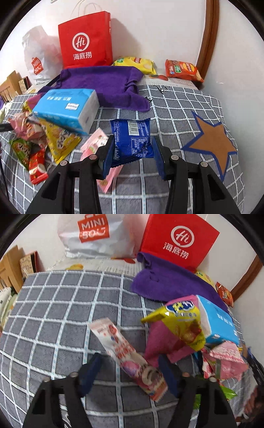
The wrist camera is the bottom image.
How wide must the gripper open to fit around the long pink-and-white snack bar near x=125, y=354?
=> 2.5 centimetres.
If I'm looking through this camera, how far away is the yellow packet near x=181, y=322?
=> 10.3 centimetres.
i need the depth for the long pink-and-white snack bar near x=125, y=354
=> 10.7 centimetres.
